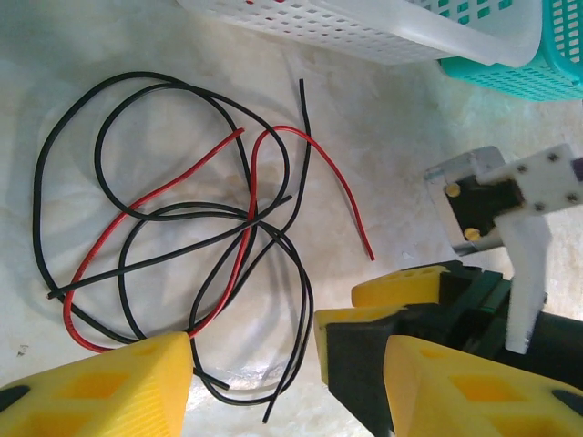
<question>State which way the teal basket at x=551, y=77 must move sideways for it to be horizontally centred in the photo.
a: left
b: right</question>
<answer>a</answer>
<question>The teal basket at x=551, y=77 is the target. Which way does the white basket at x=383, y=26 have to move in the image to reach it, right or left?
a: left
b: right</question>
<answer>b</answer>
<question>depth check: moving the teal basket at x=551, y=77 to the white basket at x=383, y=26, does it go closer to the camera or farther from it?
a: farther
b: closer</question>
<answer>b</answer>
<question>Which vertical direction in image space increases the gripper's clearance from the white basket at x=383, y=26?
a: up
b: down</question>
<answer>b</answer>
